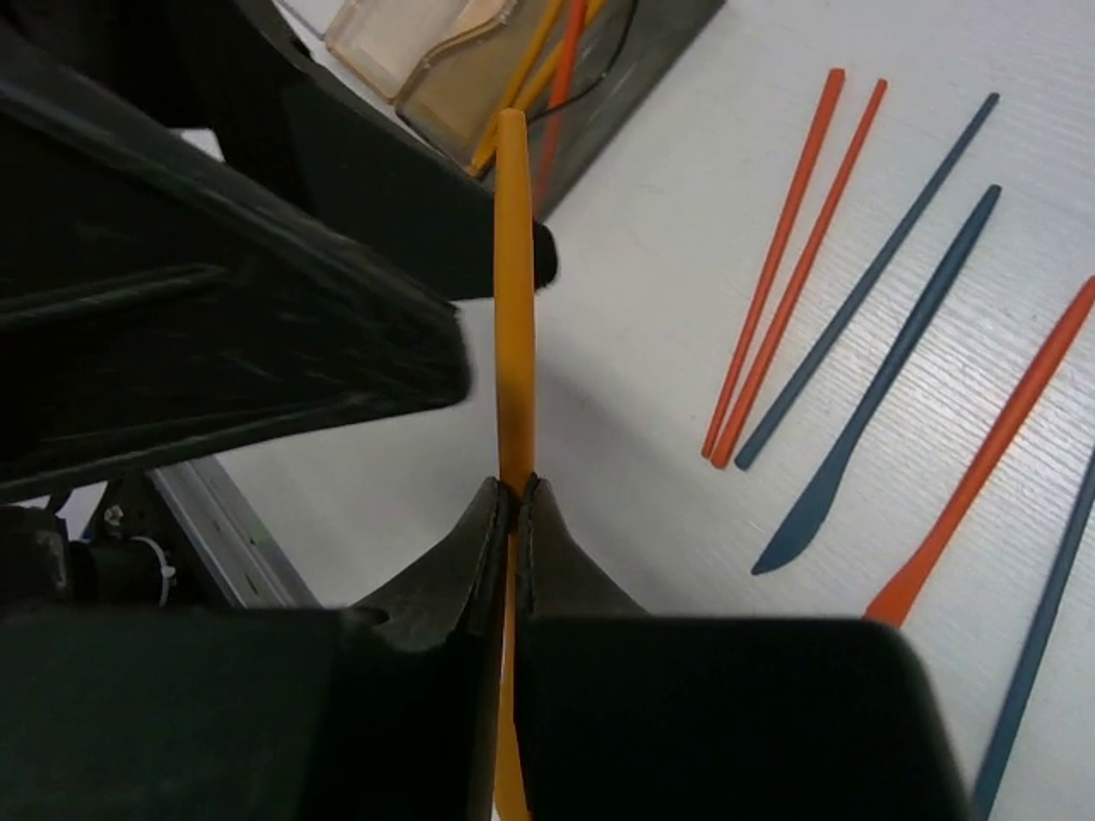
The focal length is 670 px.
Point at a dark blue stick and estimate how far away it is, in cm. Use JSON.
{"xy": [858, 298], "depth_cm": 28.9}
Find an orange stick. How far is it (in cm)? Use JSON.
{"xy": [892, 606], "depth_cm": 26.9}
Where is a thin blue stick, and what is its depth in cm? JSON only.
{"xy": [994, 765], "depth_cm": 24.5}
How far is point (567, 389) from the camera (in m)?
0.35
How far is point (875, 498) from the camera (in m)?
0.28
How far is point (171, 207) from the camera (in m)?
0.09
